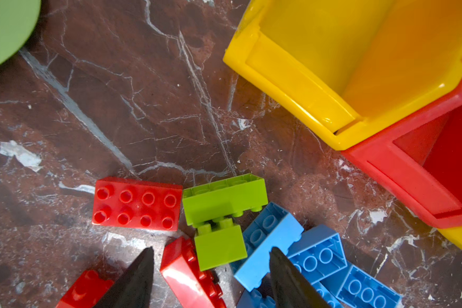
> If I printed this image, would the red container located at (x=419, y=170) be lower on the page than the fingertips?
Nope
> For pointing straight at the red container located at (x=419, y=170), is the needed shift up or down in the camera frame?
Up
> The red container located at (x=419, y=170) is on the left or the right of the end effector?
Right
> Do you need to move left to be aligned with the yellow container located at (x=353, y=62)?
Nope
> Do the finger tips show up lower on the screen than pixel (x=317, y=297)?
Nope
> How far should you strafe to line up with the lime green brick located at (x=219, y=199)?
Right: 0.8 cm
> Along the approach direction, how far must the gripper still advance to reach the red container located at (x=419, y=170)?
5.6 cm
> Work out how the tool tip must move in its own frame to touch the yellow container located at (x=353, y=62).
Right: 14.1 cm, up: 8.8 cm and forward: 13.0 cm
